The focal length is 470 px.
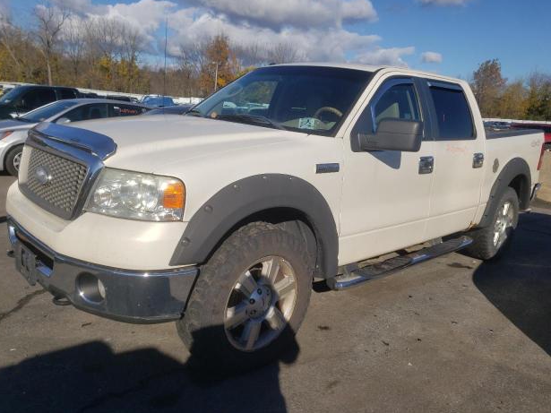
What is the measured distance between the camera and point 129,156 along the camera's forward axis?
8.41ft

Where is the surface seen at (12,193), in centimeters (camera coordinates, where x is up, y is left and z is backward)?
(9, 182, -329)

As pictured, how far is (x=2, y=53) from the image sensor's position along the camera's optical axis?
53256mm

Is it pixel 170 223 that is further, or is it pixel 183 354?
pixel 183 354

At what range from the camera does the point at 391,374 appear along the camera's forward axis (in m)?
3.12

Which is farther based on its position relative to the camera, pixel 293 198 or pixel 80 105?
pixel 80 105

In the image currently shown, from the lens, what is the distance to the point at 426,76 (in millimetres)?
4287

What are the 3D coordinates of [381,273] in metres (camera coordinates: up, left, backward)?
(-0.53, -0.83, -3.73)

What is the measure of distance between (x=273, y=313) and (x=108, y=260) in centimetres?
118

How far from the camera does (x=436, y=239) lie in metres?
4.66

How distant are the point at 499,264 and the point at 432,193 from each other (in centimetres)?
228

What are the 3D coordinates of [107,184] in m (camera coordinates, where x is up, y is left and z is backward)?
(0.12, 0.88, -2.49)

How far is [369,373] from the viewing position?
312cm

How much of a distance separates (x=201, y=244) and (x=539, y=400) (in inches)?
91.8

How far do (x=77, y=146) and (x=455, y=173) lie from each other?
3261mm

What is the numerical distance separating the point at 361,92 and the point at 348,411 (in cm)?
219

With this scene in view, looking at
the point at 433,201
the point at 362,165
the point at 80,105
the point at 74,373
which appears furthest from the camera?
the point at 80,105

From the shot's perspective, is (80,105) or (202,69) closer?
(80,105)

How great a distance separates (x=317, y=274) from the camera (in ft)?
11.1

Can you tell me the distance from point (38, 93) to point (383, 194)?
11.4 metres

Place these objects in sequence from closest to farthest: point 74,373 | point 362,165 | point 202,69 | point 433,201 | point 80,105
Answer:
1. point 74,373
2. point 362,165
3. point 433,201
4. point 80,105
5. point 202,69

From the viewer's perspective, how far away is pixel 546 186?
11512 mm

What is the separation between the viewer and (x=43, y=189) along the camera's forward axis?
2904 mm
